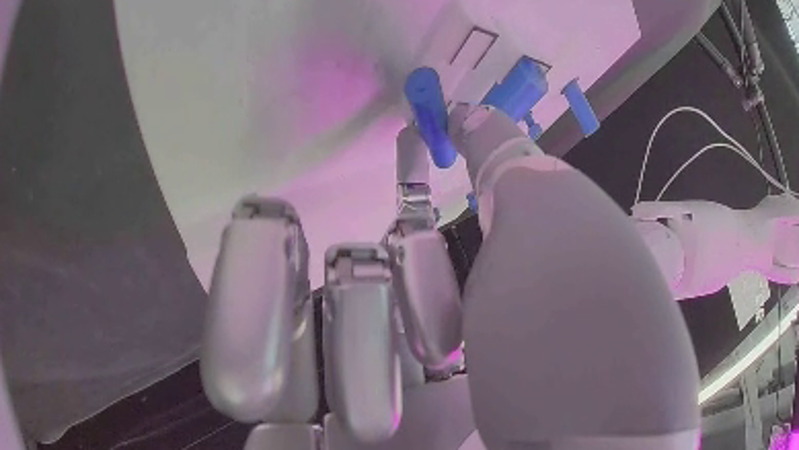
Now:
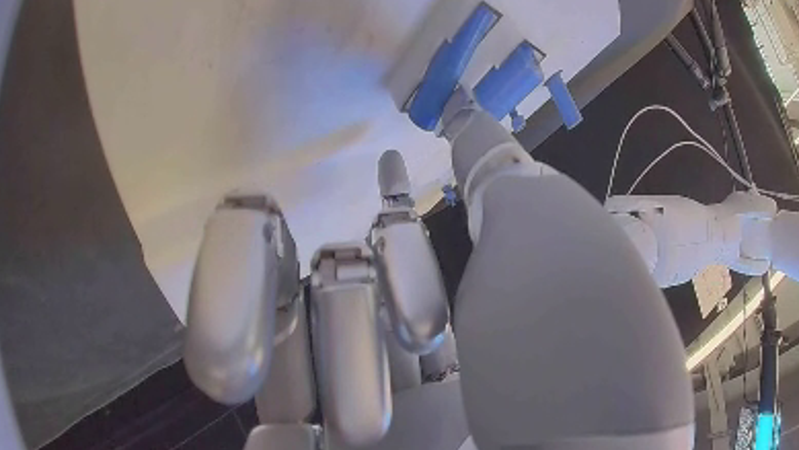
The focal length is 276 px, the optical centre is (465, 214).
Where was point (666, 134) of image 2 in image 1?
[696, 137]
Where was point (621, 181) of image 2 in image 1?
[649, 187]
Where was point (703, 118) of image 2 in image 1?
[735, 118]
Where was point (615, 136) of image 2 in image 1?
[644, 140]
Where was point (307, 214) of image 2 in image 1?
[330, 223]
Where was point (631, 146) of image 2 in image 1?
[660, 150]
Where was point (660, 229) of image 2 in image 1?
[688, 236]
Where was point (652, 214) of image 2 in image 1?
[680, 221]
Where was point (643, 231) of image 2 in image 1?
[668, 236]
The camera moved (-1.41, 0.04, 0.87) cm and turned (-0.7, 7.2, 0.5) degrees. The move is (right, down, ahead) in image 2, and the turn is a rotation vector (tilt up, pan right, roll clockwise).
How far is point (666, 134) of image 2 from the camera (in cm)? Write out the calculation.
In image 1: (696, 137)
Lens distortion: too large to triangulate
Estimated depth ≈ 59.0 cm
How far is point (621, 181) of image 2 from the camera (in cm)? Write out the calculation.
In image 1: (649, 187)
Lens distortion: too large to triangulate
Estimated depth ≈ 64.8 cm
